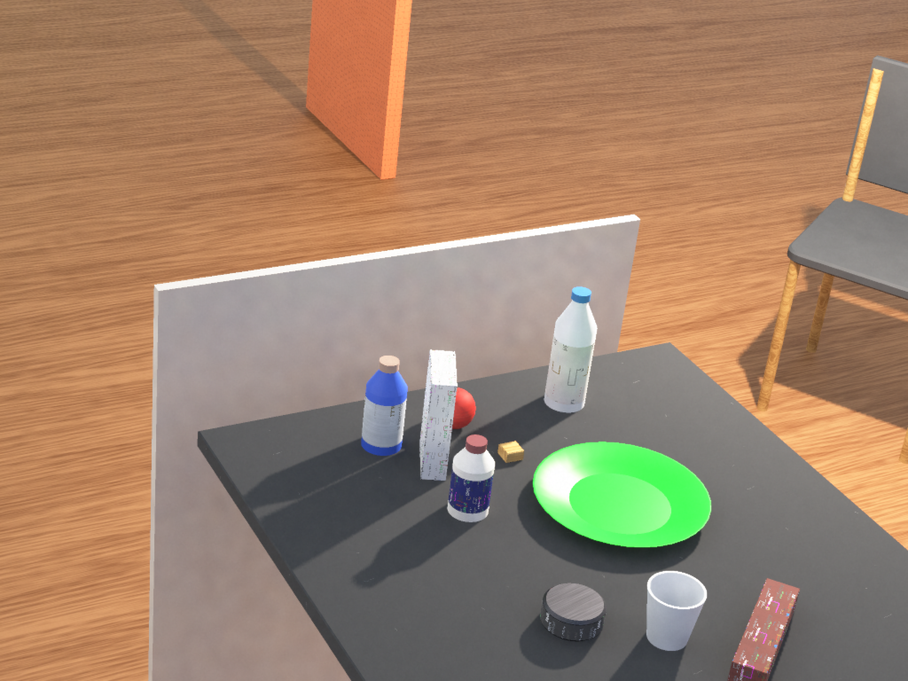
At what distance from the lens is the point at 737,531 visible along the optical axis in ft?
8.074

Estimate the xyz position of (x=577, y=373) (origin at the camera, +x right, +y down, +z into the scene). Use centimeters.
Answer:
(19.5, 5.2, 266.0)

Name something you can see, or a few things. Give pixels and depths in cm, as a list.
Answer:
- bottle (571, 355): 264.2 cm

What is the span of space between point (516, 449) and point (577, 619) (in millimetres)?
417

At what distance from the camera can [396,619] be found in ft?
7.259

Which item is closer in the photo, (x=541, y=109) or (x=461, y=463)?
(x=461, y=463)

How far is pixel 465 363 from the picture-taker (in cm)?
294.6

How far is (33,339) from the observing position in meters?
4.287

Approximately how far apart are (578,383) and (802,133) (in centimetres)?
359.8

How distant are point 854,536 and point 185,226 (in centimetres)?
285.4

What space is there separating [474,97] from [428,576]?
3.883 metres

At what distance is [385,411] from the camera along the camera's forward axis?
8.193 feet

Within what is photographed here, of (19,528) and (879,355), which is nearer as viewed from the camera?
(19,528)

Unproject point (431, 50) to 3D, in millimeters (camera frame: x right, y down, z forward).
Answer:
(-85, -1093, 6363)

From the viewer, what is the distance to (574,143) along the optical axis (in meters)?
5.733

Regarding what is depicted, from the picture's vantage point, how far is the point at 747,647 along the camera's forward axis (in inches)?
85.73

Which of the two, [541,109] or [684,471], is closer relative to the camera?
[684,471]

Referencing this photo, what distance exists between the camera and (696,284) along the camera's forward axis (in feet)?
16.154
